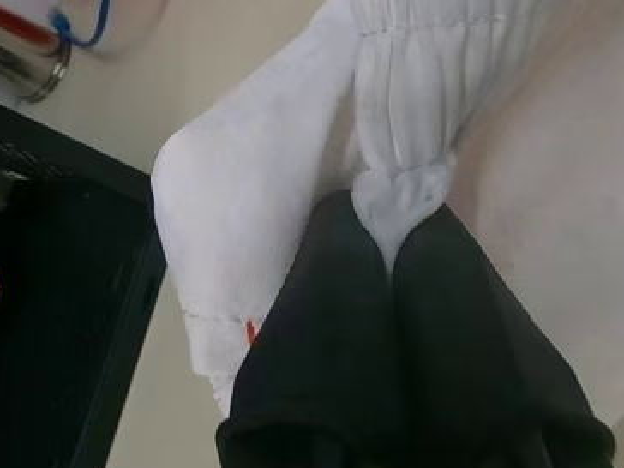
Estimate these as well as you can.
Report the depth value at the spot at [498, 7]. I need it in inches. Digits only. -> 3.0
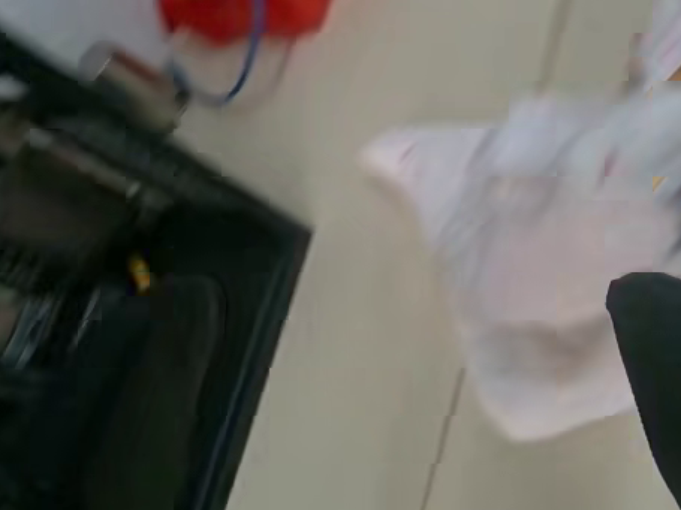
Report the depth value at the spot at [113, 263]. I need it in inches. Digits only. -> 17.8
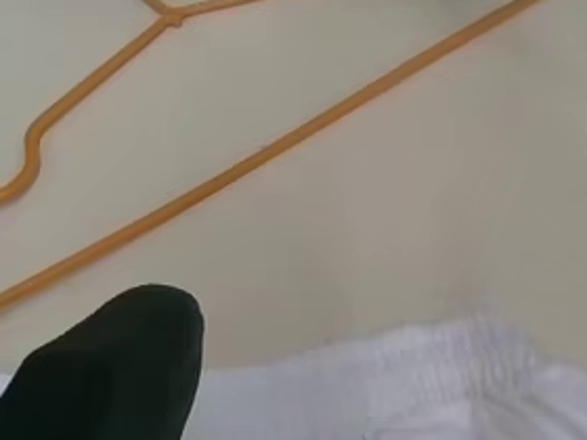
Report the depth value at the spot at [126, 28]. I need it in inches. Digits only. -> 12.3
